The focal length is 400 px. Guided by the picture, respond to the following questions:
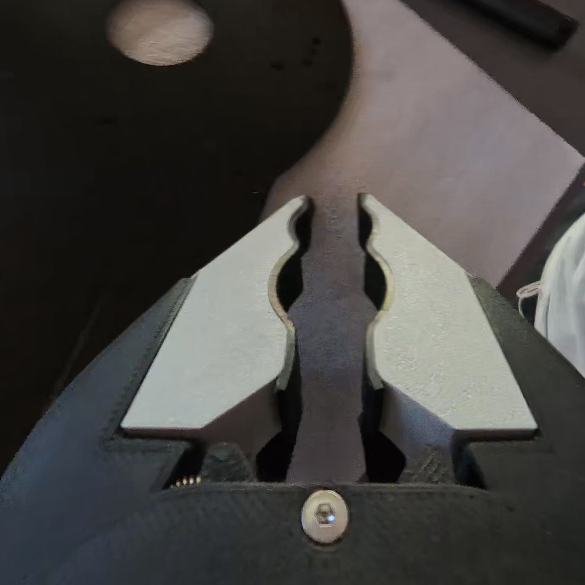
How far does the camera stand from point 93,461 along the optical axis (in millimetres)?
68

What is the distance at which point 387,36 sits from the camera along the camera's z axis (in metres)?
0.17

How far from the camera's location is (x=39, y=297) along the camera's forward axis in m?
0.14

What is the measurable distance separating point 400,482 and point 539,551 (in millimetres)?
18

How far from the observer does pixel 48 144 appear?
14.5cm

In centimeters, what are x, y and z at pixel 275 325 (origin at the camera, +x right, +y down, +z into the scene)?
(-0.3, 0.6, 8.5)

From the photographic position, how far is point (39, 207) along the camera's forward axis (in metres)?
0.14

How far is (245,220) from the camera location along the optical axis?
0.15m

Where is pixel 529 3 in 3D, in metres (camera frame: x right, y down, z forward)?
(0.116, -0.142, 0.165)

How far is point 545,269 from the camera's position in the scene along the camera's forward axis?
30.4 cm

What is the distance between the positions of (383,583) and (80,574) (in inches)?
1.35

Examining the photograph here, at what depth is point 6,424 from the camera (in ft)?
0.43

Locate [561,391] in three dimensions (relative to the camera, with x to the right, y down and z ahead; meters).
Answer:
(0.047, 0.016, 0.067)

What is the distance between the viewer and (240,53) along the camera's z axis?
0.16m
